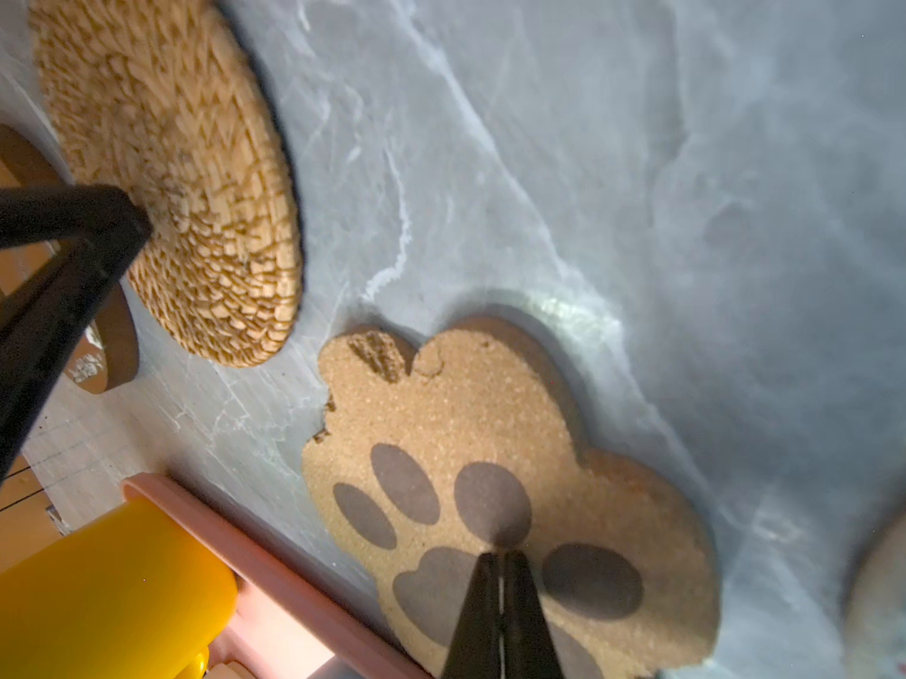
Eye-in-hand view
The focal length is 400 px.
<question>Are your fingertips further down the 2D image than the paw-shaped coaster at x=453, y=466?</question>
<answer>Yes.</answer>
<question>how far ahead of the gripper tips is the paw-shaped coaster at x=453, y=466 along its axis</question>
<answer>Roughly 8 mm.</answer>
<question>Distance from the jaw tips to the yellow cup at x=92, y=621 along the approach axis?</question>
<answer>Roughly 37 mm.</answer>
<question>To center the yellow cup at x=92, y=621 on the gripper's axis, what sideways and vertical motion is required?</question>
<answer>Left by 167 mm, down by 79 mm.</answer>
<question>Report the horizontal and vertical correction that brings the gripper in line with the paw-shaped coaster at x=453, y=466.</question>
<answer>Left by 12 mm, up by 23 mm.</answer>
